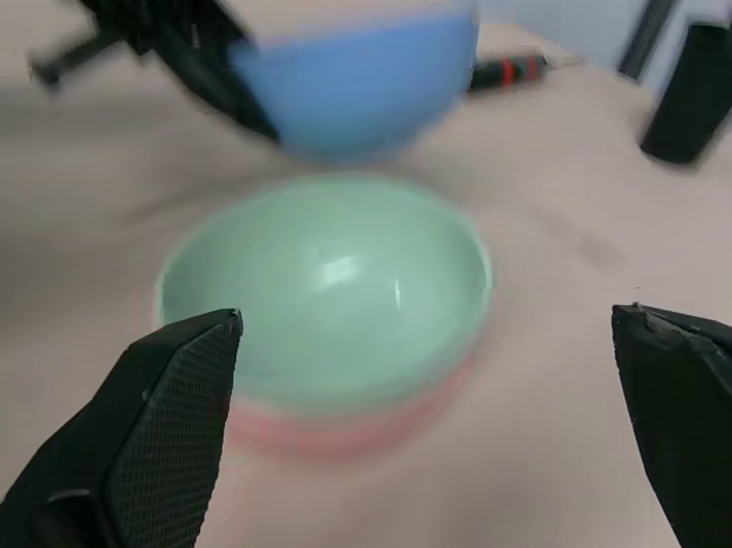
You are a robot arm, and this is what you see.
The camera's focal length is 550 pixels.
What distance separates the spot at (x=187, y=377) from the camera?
Roughly 3.0 in.

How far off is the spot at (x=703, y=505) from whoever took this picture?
Roughly 2.8 in.

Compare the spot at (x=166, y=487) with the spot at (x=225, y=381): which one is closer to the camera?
The spot at (x=166, y=487).

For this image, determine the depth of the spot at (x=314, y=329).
Roughly 10.7 in.

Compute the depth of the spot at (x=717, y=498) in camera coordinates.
Roughly 2.7 in.

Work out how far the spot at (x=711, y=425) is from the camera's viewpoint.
Roughly 2.7 in.

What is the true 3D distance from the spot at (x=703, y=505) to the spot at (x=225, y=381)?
Roughly 2.9 in.

